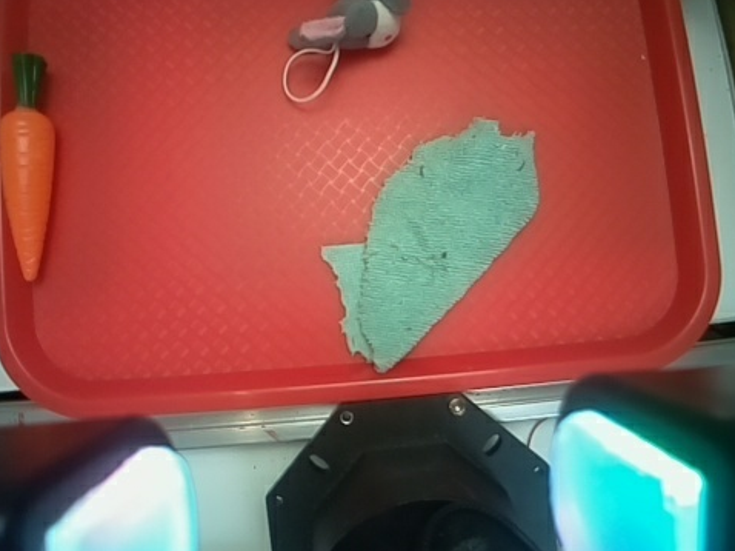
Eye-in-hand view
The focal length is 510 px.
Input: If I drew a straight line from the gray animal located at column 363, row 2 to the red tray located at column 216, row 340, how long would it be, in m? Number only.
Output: 0.20
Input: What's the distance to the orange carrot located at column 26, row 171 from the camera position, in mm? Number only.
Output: 276
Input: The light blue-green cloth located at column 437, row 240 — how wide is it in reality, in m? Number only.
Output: 0.07
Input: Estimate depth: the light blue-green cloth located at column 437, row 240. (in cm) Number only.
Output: 28
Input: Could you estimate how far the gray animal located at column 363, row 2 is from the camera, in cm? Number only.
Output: 26
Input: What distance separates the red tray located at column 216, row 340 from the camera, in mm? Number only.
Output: 286
